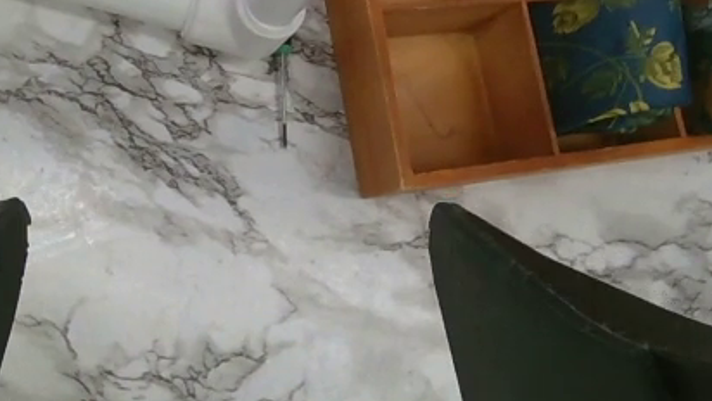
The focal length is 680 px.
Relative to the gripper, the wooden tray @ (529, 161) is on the right.
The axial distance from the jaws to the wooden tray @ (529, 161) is 12.1 centimetres.
